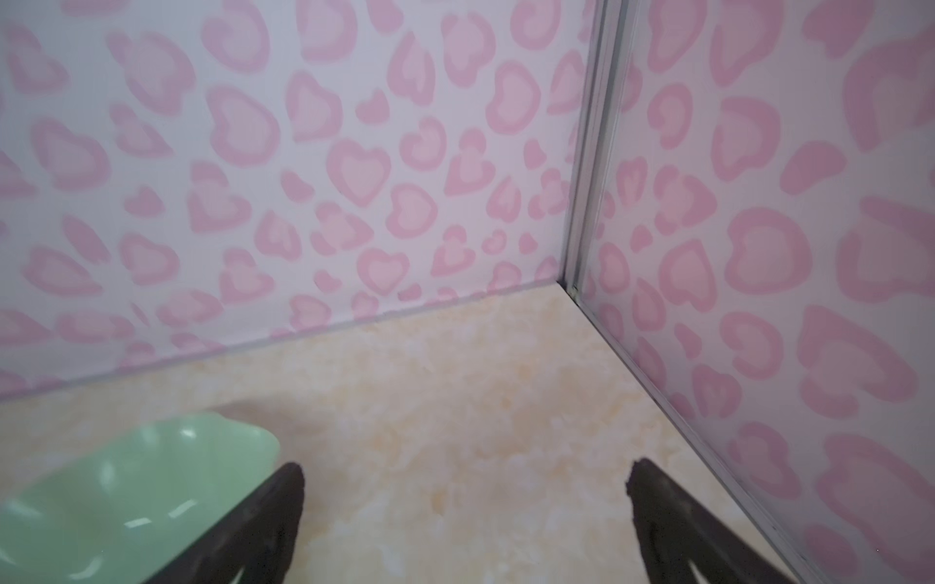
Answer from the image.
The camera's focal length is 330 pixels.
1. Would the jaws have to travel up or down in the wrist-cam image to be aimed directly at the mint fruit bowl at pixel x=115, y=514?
I'd say down.
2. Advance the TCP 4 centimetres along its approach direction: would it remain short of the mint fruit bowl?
Yes.
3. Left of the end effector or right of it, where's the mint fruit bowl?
For the mint fruit bowl, it's left.
